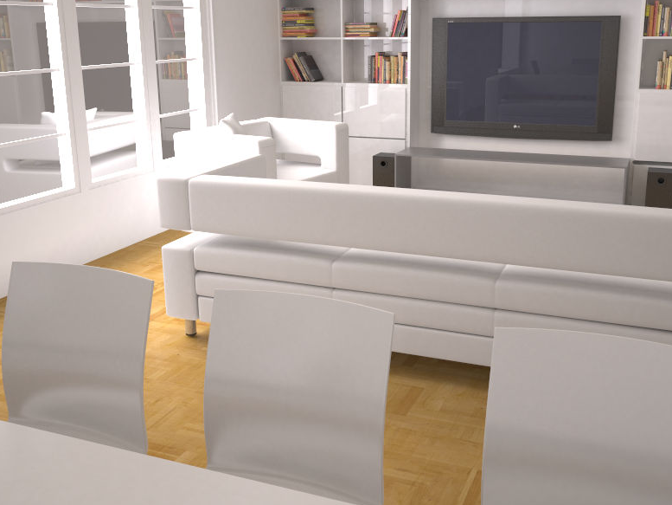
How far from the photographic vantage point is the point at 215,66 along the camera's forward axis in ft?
21.0

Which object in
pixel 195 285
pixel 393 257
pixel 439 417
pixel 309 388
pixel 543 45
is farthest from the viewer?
pixel 543 45

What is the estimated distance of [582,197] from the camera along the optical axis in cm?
692

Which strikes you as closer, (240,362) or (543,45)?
(240,362)

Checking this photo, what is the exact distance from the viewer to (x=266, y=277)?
3659 millimetres

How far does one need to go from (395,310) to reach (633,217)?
3.57ft

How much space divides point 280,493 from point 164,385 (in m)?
2.16

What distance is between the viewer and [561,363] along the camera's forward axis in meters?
1.62

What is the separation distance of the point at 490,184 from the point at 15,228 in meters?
4.32

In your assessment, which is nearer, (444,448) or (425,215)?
(444,448)

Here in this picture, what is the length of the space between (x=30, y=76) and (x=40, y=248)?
106cm

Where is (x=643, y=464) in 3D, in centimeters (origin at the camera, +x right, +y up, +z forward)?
(62, -43, 155)

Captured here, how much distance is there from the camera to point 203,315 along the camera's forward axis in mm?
3868

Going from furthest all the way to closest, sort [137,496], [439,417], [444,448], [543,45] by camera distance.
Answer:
[543,45]
[439,417]
[444,448]
[137,496]

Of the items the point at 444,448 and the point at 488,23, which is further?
the point at 488,23

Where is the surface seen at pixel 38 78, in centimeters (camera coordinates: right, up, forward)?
(-185, 108, 477)

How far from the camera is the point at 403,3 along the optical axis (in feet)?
23.4

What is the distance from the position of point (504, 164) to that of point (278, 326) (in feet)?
18.6

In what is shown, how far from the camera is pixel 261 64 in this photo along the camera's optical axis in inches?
283

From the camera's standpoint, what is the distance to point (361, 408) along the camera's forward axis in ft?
5.82

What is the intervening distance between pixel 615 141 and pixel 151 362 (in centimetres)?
475

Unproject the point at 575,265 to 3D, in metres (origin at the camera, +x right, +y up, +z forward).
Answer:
(0.96, -0.05, 3.04)

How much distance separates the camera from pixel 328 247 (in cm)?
370
